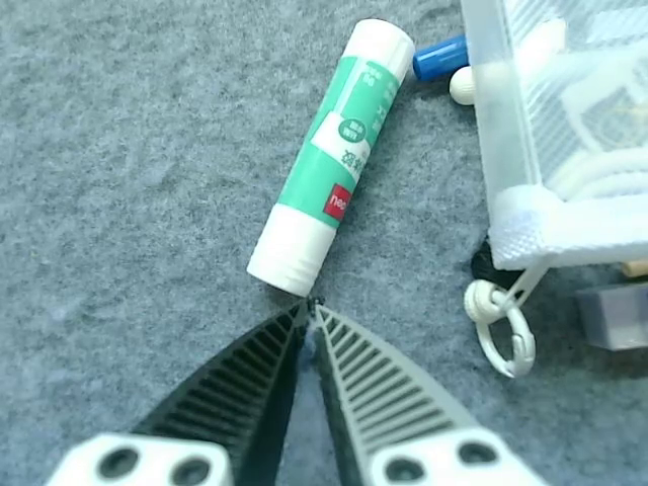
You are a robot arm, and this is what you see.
The estimated width of the green-and-white glue stick is 0.7 inches.
In camera coordinates, the blue cap has a depth of 5.4 inches.
Based on the photo, the length of the green-and-white glue stick is estimated at 3.1 inches.
The scene depth at the green-and-white glue stick is 4.9 inches.
The distance separating the green-and-white glue stick near [334, 152] and the blue cap near [440, 56] is roughly 1.8 inches.
